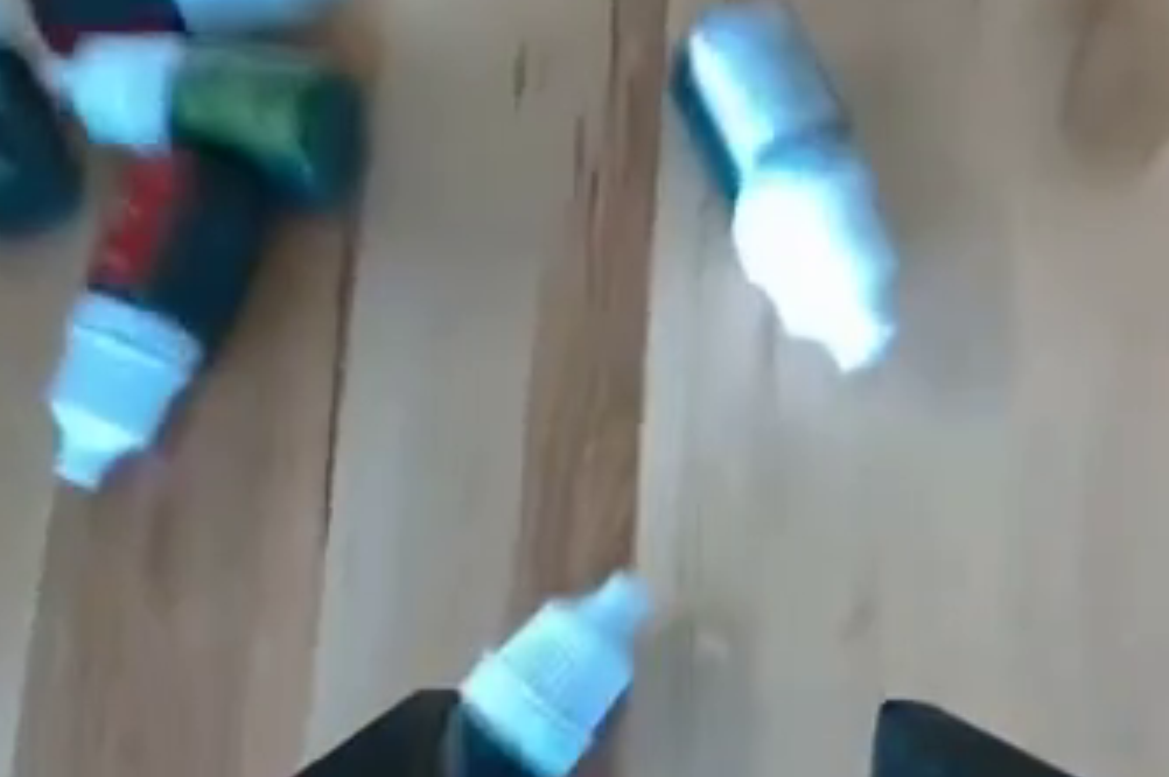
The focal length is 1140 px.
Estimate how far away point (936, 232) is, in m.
0.166
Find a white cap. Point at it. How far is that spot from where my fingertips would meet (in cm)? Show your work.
Where the fingertips would meet: at (690, 757), depth ~ 11.0 cm
White cap: at (544, 691), depth ~ 14.9 cm
Forward = object depth - fingertip depth = 14.9 - 11.0 = 3.9 cm
Right of the fingertips ~ -1.5 cm
Down from the fingertips ~ -0.2 cm
Total distance = sqrt(forward**2 + right**2 + down**2) = sqrt(3.9**2 + (-1.5)**2 + (-0.2)**2) = 4.2 cm
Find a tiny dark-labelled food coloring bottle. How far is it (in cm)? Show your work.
Position in the image: (162, 92)
Edge pixels: (72, 57), (362, 148)
Size in pixels = sqrt((362 - 72)**2 + (148 - 57)**2) = 304 px
Physical size ~ 4.8 cm
Depth = focal length * physical size / size in pixels = 1140 * 4.8 / 304 = 18.0 cm
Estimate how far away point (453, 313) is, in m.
0.173
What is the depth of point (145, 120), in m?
0.167
